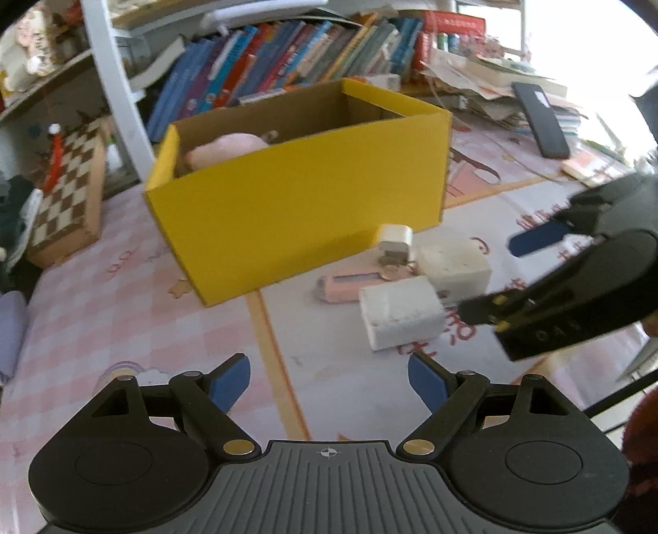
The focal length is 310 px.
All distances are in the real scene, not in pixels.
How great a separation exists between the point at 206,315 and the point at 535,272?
29.6 centimetres

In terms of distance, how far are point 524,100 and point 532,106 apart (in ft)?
0.06

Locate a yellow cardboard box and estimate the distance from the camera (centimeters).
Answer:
(304, 197), 21.4 centimeters

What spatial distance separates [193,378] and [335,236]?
179mm

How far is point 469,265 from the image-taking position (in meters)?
0.21

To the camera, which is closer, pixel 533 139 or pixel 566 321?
pixel 566 321

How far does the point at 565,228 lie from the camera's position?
0.16 metres

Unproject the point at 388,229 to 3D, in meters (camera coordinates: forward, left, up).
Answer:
(0.254, -0.049, 0.046)

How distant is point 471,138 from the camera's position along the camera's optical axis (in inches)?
17.70

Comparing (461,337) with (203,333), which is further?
(203,333)

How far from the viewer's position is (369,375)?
0.20 m

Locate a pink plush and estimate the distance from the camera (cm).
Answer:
(224, 150), 24.3 cm

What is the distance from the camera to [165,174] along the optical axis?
0.21m

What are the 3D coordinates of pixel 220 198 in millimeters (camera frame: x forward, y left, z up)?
(189, 73, 56)

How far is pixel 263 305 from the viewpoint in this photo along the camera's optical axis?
246mm

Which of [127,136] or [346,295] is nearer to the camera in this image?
[346,295]

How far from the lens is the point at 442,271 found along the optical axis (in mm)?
212

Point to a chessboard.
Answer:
(70,193)

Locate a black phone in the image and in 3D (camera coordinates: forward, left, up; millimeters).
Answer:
(541,119), at (395, -378, 293)

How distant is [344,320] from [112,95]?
20.79 inches

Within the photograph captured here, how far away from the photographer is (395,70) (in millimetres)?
575
